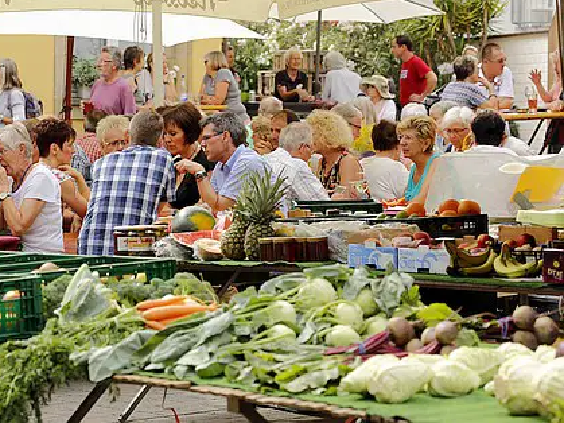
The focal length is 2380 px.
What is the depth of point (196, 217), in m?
12.624
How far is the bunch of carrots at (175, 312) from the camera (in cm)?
764.0
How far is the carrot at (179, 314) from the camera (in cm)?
760.5
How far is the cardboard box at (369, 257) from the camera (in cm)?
1055.2
